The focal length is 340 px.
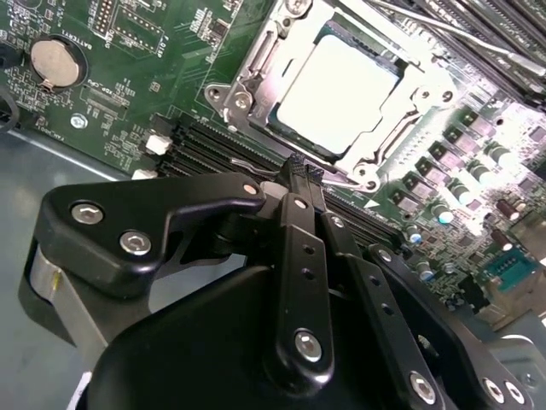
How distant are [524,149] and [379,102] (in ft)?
0.277

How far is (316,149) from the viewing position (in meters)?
0.169

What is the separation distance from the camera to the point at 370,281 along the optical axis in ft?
0.304

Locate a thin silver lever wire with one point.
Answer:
(242, 163)

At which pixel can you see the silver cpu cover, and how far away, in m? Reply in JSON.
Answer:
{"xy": [401, 94], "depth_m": 0.151}

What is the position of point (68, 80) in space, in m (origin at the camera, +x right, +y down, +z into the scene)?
(-0.091, -0.055, 0.150)

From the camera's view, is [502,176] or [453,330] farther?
[502,176]

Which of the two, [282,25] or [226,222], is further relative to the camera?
[282,25]

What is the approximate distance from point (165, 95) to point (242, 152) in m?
0.045

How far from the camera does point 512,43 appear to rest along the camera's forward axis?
143 millimetres

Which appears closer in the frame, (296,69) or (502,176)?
(296,69)

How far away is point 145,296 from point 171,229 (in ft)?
0.061

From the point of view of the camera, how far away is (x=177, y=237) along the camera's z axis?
96mm

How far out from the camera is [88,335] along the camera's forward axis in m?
0.065

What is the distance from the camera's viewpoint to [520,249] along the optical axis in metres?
0.203

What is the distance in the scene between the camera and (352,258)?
0.329 ft

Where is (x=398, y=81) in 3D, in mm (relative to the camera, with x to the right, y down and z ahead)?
(56, -54, 148)

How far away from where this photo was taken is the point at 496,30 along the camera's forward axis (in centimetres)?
14.1

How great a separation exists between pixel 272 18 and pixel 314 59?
24mm
